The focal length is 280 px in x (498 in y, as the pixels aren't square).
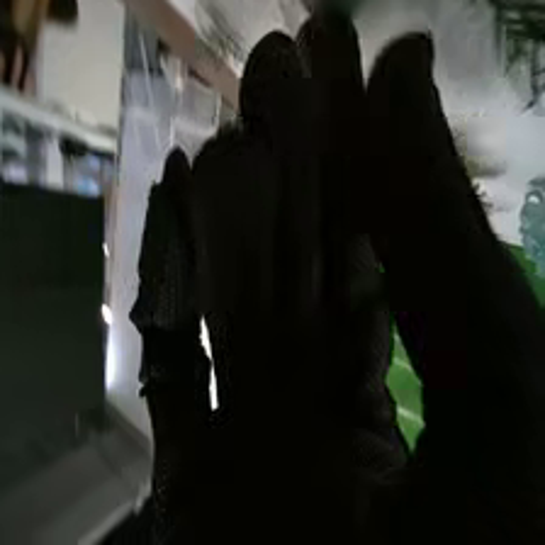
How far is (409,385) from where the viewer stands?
1.278 m

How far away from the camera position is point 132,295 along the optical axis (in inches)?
125.37

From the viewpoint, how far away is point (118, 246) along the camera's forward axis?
3221mm

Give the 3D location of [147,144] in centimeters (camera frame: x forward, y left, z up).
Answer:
(297.8, 139.5, 77.2)

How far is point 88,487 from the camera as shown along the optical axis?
2.714 m

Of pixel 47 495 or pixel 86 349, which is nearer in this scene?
pixel 86 349

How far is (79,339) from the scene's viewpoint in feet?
2.499

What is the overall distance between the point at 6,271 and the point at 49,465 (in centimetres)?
299.9

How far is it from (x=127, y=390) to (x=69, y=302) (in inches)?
113.43

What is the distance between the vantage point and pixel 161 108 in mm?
2783

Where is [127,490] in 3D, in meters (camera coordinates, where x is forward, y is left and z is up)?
(2.774, 1.502, -1.257)

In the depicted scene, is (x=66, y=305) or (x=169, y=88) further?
(x=169, y=88)

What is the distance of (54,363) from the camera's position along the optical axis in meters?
0.711

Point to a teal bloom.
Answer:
(534, 225)

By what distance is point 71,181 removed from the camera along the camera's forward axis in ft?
13.973

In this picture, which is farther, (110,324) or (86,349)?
(110,324)

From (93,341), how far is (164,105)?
2.314 meters

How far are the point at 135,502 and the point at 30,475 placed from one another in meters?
1.043
